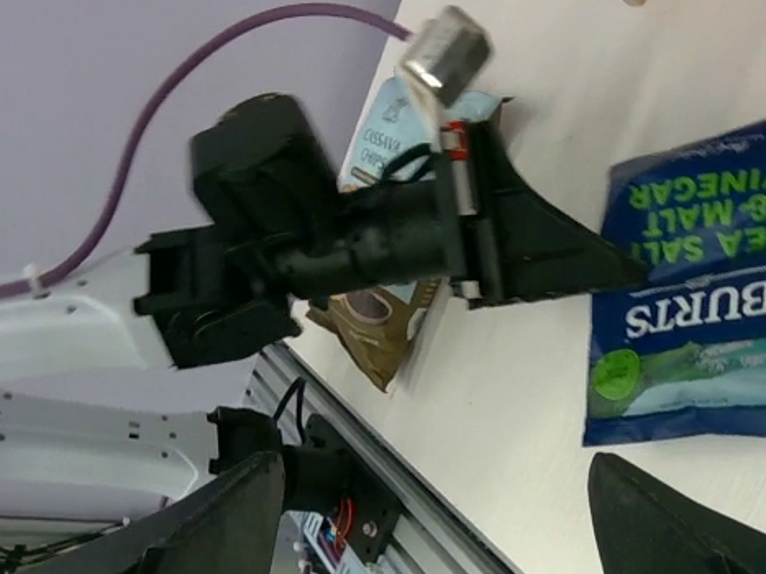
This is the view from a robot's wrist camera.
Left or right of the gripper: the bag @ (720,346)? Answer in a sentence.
The bag @ (720,346) lies to the gripper's right.
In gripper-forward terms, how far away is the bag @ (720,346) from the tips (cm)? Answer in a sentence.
Along the gripper's pointing direction, the bag @ (720,346) lies ahead of the fingertips by 13.7 centimetres.
